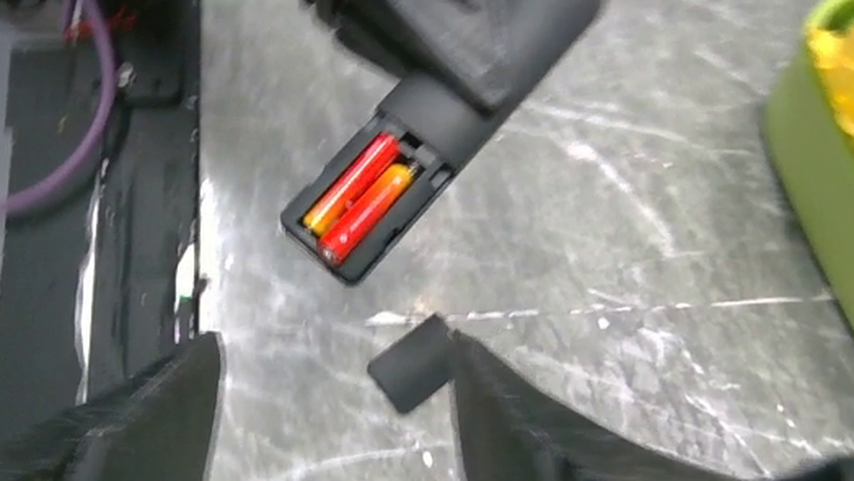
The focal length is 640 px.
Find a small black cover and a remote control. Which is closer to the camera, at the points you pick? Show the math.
Small black cover: at (409, 361), depth ≈ 39.0 cm
Remote control: at (450, 98), depth ≈ 22.9 cm
Compare the depths: 22.9 < 39.0
Closer to the camera: remote control
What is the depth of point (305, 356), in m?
0.392
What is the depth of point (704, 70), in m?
0.469
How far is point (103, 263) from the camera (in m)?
0.398
